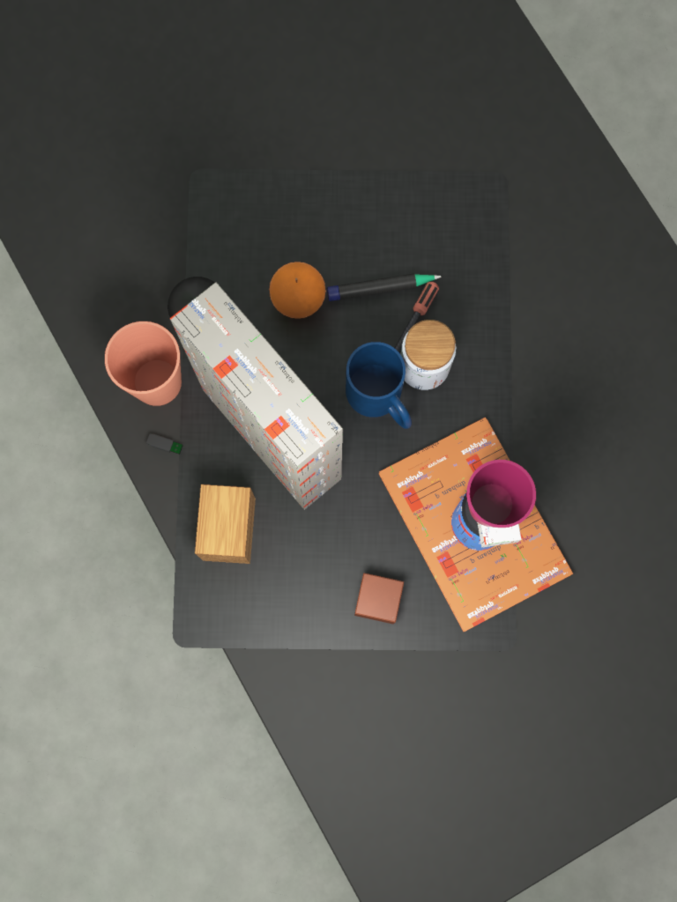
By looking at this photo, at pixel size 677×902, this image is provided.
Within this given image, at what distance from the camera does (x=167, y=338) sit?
1356 mm

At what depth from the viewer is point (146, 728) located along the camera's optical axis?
88.75 inches

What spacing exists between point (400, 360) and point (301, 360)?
0.497 feet

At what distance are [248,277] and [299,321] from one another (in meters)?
0.09

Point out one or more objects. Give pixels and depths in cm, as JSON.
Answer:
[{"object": "jar", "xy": [427, 354], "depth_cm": 134.6}, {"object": "mug", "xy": [375, 380], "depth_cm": 144.1}]

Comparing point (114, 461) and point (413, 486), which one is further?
point (114, 461)

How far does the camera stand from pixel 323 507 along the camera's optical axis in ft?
4.64

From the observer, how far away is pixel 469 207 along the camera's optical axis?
58.64 inches

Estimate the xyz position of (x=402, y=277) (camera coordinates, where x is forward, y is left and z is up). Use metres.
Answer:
(1.453, -0.080, 0.216)

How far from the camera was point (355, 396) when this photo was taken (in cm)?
137.0

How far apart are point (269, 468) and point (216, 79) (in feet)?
1.72

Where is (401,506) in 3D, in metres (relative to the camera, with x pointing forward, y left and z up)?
(1.404, -0.076, -0.067)

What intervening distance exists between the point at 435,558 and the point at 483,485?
0.565 ft

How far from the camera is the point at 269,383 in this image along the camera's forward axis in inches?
44.87

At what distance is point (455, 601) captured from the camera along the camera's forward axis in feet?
4.54

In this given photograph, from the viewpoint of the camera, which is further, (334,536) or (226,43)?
(226,43)

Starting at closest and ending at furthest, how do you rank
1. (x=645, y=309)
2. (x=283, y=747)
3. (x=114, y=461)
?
(x=283, y=747), (x=645, y=309), (x=114, y=461)

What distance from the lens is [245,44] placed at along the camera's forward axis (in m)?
1.53
